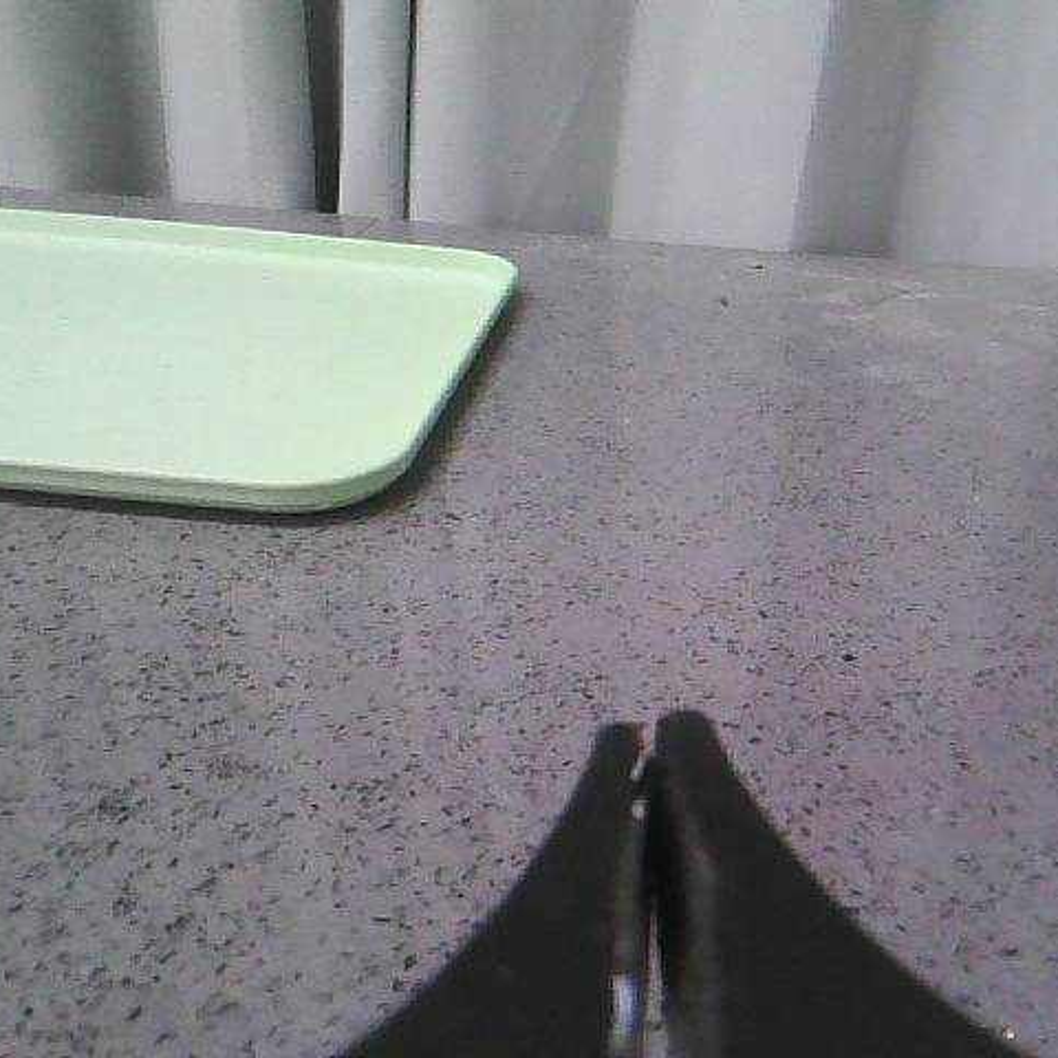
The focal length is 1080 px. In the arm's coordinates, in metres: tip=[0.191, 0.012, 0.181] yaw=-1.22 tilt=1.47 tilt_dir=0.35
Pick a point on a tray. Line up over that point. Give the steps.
Tray: at (164, 351)
Where the gripper would land: below the picture
Error right in the picture: about -0.188 m
Error up in the picture: about 0.309 m
Picture right, in the arm's axes = (cos(yaw), sin(yaw)) = (cos(-1.22), sin(-1.22)) = (0.344, -0.939)
Picture up, in the arm's axes = (-sin(yaw), cos(yaw)) = (0.939, 0.344)
Move = error right * picture right + error up * picture up = -0.188 * (0.344, -0.939) + 0.309 * (0.939, 0.344) = (0.225, 0.283) m
New position = tip + move = (0.191, 0.012) + (0.225, 0.283) = (0.416, 0.295) m
Length of the move = sqrt(0.225^2 + 0.283^2) = 0.362 m
Lined up before moving (within 0.02 m)? 0.362 >= 0.02, so no
